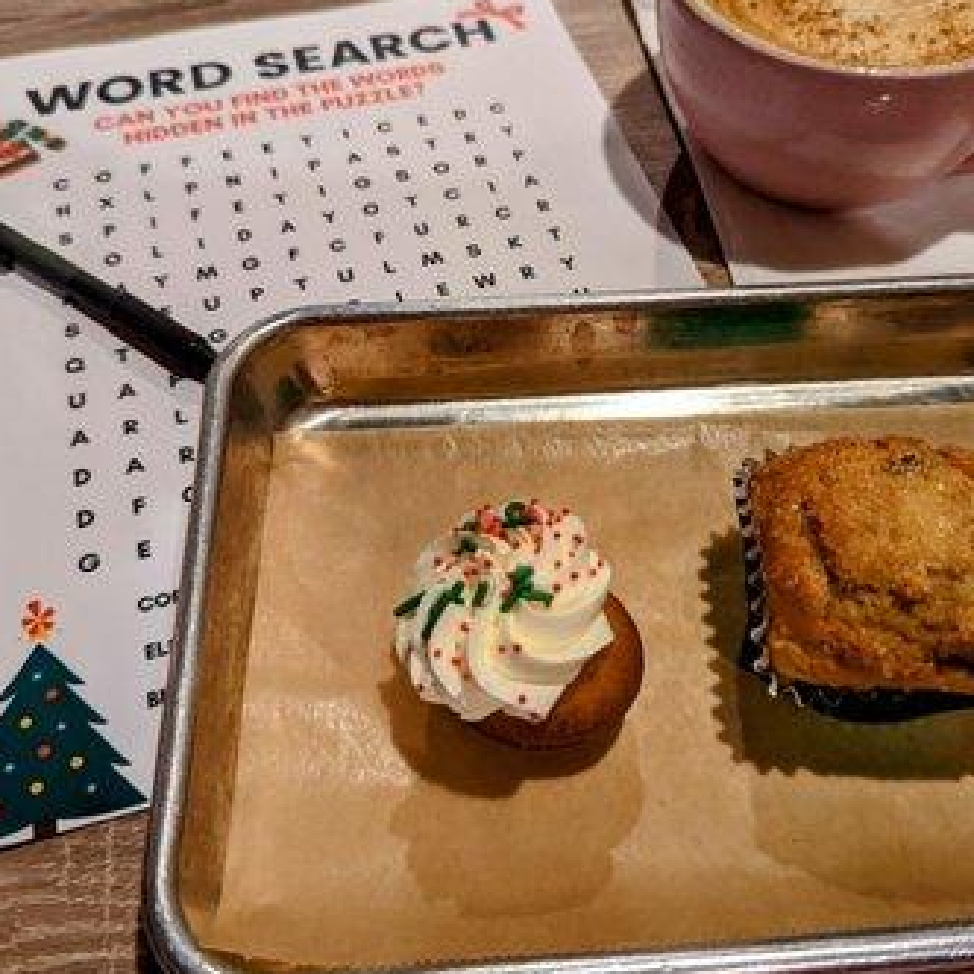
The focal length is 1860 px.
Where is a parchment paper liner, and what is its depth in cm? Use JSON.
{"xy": [690, 746], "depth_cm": 41.0}
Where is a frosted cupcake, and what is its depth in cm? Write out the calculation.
Location: (520, 629)
Edges: (438, 538), (611, 729)
Apparent size = √((611 - 438)² + (729 - 538)²) = 258 px
Physical size ≈ 5.6 cm
Distance from the camera = focal length × physical size / apparent size = 1860 × 5.6 / 258 = 40.4 cm
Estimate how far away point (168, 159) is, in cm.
51.5
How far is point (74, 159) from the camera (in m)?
0.513
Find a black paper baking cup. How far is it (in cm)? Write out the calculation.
Location: (817, 690)
Edges: (734, 509), (910, 720)
Apparent size = √((910 - 734)² + (720 - 509)²) = 275 px
Physical size ≈ 6.1 cm
Distance from the camera = focal length × physical size / apparent size = 1860 × 6.1 / 275 = 41.3 cm
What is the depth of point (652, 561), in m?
0.441
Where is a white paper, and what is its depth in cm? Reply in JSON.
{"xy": [884, 230], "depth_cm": 50.6}
